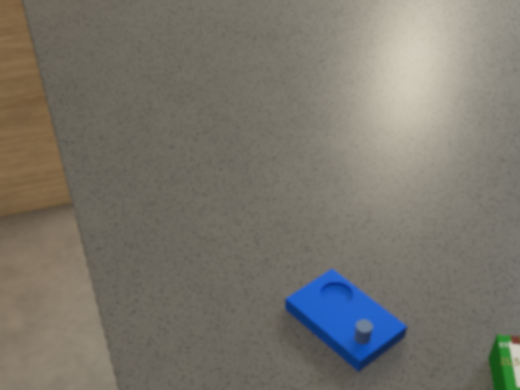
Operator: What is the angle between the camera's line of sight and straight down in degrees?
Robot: 50 degrees
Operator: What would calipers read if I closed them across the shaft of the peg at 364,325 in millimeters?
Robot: 14 mm
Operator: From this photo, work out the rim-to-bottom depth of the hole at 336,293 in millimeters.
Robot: 4 mm
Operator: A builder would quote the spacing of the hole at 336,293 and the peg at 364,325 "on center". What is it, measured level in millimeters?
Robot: 54 mm
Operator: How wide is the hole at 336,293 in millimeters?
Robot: 29 mm
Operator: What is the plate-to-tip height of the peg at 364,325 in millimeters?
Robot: 16 mm
